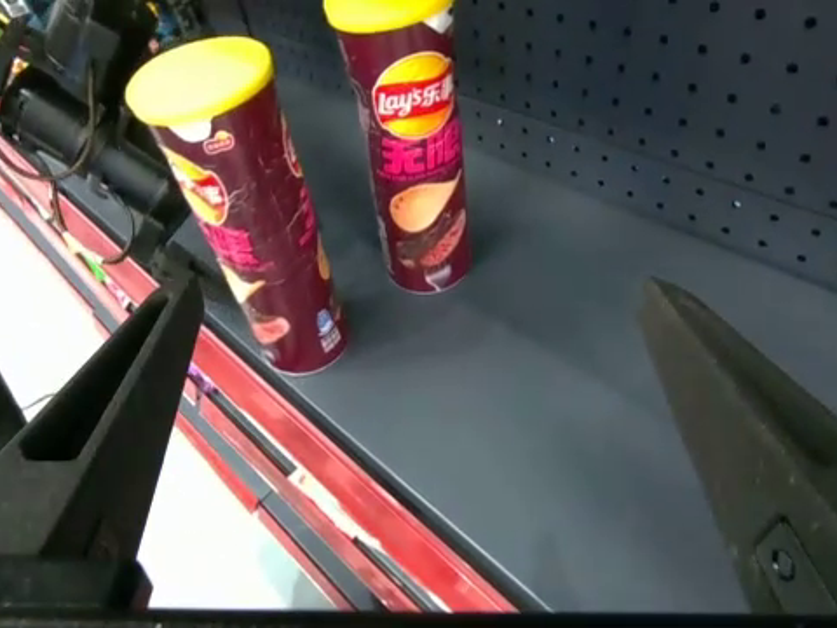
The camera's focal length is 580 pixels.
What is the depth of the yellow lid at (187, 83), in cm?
25.1
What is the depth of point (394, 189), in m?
0.351
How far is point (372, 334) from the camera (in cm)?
41.1
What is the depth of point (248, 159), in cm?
25.4
